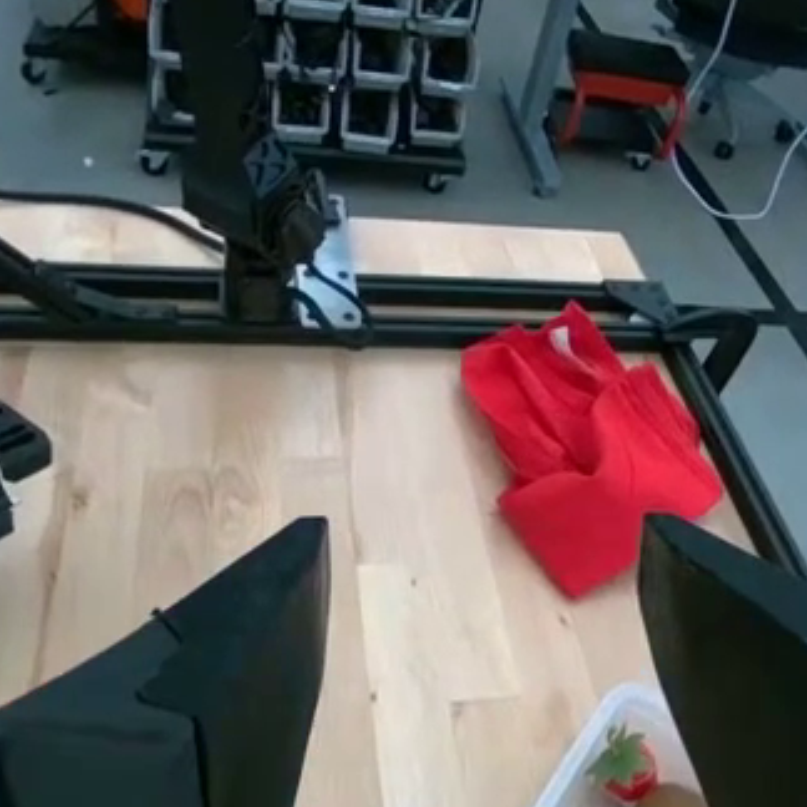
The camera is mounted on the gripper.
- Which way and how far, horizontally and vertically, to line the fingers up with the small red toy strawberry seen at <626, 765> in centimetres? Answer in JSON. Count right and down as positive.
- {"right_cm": 11.2, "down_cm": 28.5}
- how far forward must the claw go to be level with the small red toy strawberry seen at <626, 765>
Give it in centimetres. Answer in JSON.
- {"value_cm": 25.2}
